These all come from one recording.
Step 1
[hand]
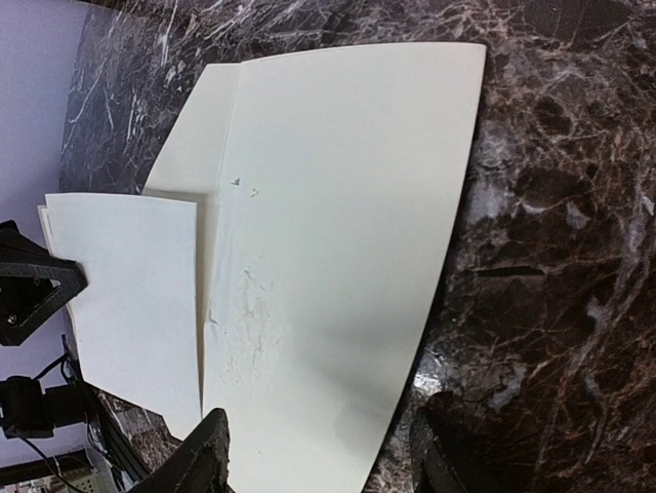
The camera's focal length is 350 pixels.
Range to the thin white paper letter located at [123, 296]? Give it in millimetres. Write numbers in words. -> One hundred seventy-three millimetres
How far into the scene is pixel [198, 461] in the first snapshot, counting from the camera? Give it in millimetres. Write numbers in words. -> Sixty-seven millimetres
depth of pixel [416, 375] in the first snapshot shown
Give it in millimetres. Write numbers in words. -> Ninety-six millimetres
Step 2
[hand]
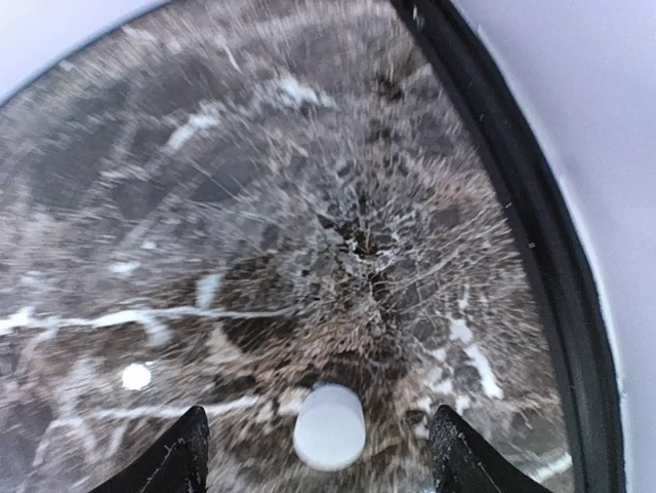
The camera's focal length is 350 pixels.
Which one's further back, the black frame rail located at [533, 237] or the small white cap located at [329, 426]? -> The black frame rail
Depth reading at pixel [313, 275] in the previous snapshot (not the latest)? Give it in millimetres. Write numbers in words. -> One hundred eighteen millimetres
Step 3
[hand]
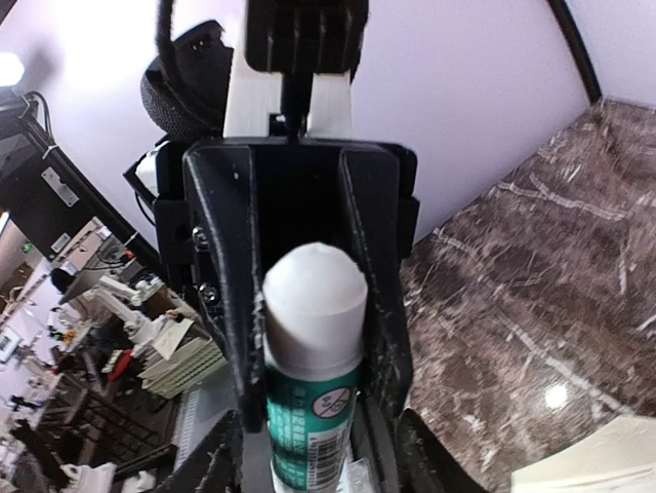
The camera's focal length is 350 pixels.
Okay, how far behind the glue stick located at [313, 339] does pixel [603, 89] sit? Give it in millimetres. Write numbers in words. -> Four hundred ninety-nine millimetres
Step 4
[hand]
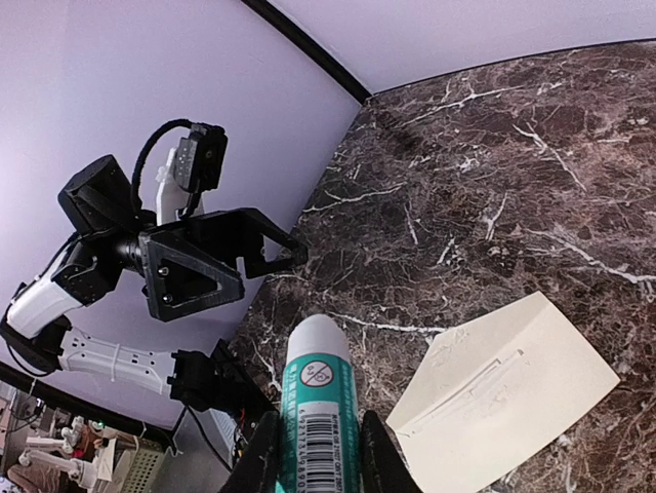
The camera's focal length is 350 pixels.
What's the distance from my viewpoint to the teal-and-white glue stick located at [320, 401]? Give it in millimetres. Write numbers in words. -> Eighty-five millimetres
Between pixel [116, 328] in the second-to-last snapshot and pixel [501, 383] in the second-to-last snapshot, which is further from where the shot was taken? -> Pixel [116, 328] in the second-to-last snapshot
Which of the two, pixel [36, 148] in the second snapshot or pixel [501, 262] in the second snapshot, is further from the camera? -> Pixel [36, 148] in the second snapshot
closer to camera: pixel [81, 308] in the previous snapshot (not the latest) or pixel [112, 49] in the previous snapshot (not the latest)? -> Pixel [112, 49] in the previous snapshot (not the latest)
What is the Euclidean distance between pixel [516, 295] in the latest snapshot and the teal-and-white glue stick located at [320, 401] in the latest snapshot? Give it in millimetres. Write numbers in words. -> Three hundred twenty-three millimetres
